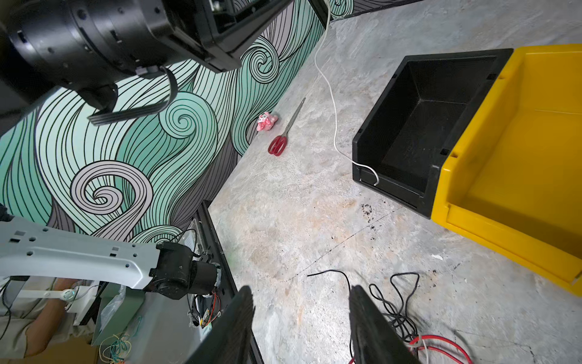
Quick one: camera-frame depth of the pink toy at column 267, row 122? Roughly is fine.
0.59m
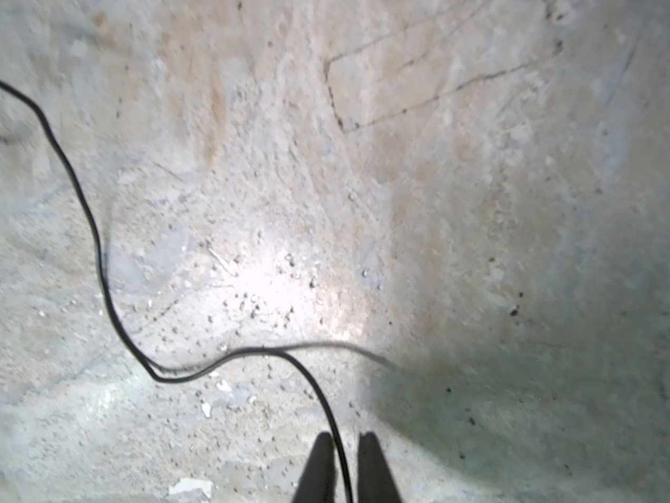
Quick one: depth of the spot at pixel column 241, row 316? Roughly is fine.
0.12m
